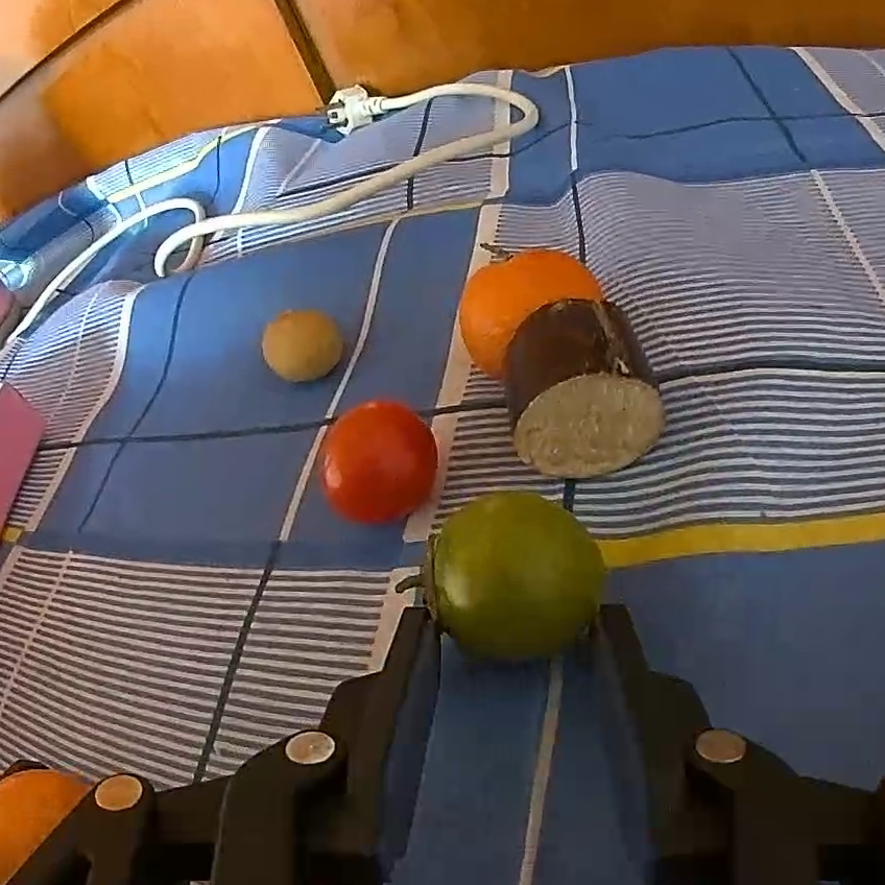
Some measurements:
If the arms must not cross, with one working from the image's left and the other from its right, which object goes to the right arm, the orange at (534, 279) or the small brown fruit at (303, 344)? the orange
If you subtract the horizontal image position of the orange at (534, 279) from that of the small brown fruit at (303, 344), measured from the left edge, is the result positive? no
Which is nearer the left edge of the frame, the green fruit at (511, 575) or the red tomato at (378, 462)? the red tomato
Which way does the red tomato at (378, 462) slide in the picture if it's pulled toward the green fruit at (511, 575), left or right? right
